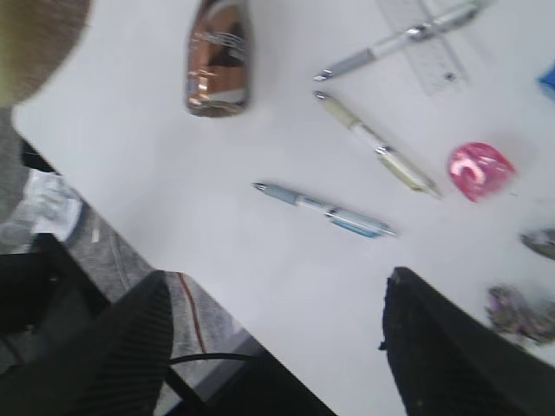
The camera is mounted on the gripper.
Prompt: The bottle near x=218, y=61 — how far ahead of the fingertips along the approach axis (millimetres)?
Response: 312 millimetres in the pointing direction.

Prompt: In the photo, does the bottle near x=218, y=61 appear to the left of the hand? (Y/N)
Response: Y

